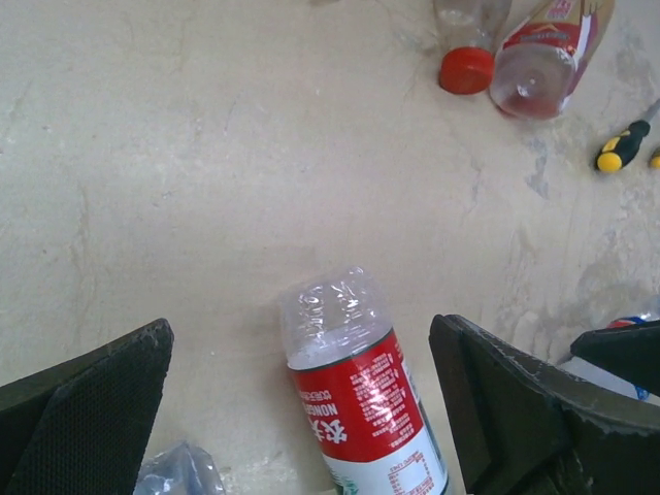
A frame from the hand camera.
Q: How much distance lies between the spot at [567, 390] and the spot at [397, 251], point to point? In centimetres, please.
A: 23.3 centimetres
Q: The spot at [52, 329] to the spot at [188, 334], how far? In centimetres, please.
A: 6.4 centimetres
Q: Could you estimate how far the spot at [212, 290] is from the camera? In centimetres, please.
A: 25.1 centimetres
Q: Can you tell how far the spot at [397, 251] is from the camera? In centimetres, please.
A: 31.5 centimetres
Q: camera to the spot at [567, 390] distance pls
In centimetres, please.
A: 8.4 centimetres
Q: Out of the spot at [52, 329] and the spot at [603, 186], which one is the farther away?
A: The spot at [603, 186]
